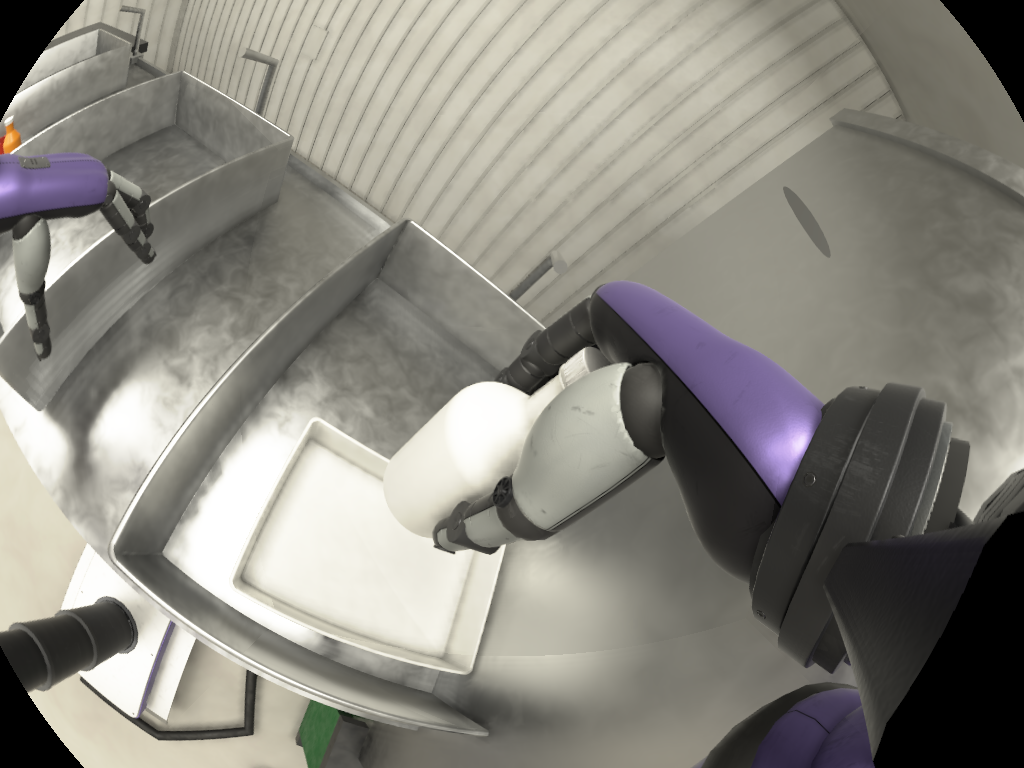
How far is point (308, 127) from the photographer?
1837 mm

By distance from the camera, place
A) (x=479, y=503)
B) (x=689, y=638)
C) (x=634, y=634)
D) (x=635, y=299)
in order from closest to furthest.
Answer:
1. (x=635, y=299)
2. (x=479, y=503)
3. (x=689, y=638)
4. (x=634, y=634)

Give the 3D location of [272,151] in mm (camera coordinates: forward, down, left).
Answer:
(624, -625, 644)

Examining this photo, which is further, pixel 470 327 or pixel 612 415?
pixel 470 327

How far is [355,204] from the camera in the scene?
0.983 m

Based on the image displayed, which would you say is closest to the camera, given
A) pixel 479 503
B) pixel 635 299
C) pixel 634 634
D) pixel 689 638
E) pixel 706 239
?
pixel 635 299

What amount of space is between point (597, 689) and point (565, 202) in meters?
2.233

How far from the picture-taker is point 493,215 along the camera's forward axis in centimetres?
213.8

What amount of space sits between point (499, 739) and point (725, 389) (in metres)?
0.638

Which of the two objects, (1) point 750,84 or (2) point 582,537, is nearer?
(2) point 582,537

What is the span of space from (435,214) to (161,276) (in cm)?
198.5

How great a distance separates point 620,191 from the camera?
1779 mm

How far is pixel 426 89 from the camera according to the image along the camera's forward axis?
1564 millimetres

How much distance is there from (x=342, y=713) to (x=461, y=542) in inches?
45.82

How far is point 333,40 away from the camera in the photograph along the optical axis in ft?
4.258

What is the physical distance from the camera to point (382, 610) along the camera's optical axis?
1.917ft

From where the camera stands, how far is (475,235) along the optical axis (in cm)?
228.2

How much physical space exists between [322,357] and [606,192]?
6.038ft

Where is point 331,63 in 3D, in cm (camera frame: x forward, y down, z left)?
(143.8, -224.2, 126.3)

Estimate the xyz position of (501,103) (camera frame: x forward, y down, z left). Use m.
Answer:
(1.568, -1.645, 0.062)

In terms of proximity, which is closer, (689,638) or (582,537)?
(689,638)

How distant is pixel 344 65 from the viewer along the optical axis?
4.741ft

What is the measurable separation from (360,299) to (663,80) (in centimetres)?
188.9
